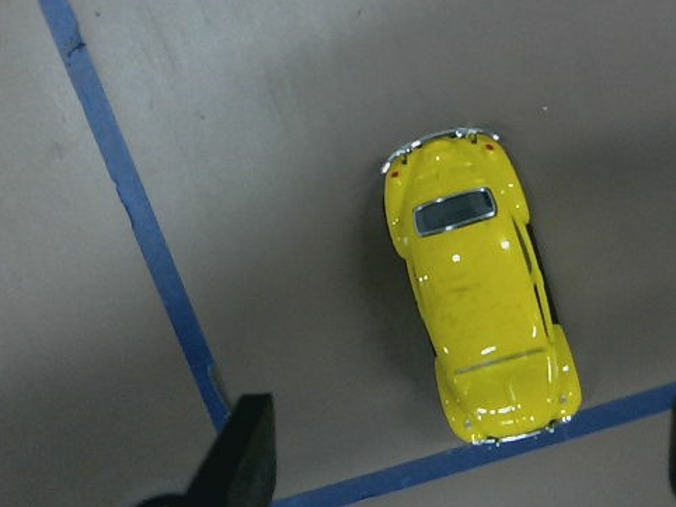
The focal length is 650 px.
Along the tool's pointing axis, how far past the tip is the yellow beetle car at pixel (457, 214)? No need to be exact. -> 5 centimetres
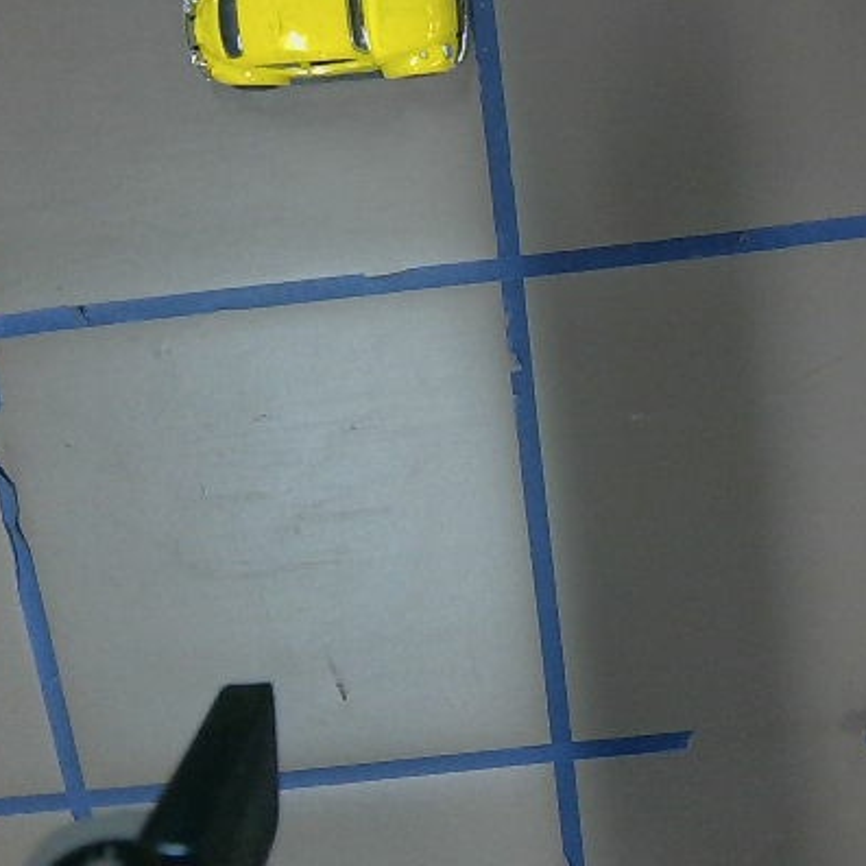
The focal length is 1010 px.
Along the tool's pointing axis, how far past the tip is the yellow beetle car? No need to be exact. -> 25 centimetres
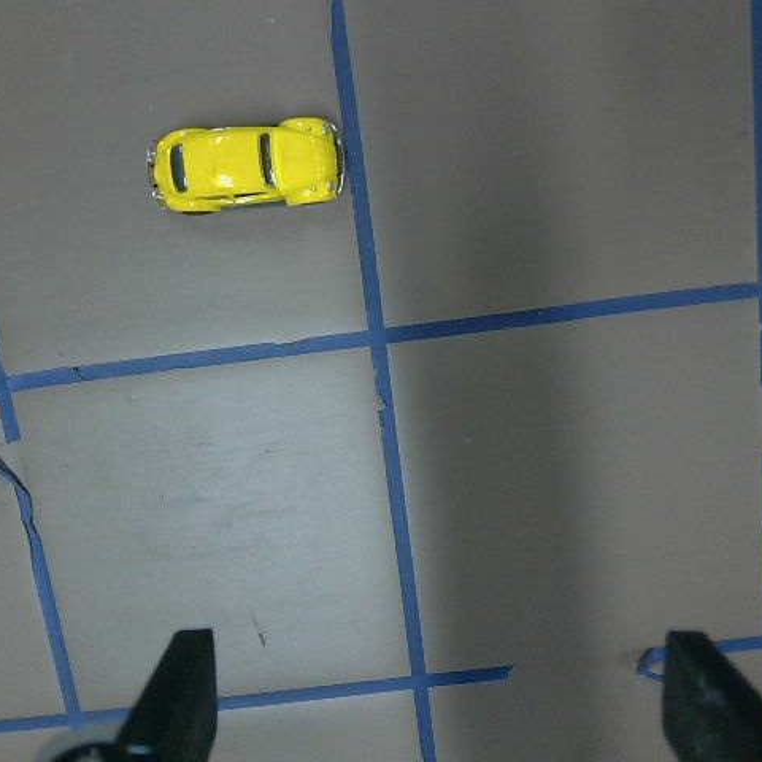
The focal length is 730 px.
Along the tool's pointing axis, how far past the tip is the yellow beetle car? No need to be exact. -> 27 centimetres
